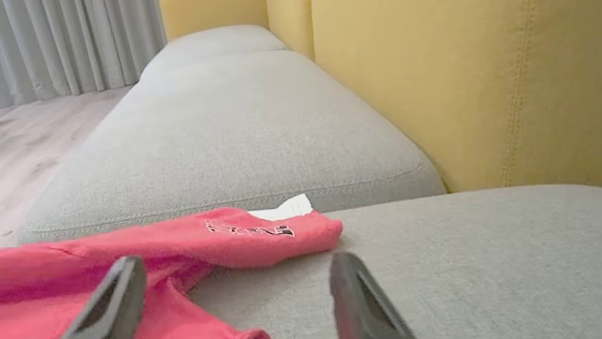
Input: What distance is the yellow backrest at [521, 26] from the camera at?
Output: 50.2 centimeters
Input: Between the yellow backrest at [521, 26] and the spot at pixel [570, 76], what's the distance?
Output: 6.8 centimeters
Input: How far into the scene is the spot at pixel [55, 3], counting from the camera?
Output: 322.2 centimeters
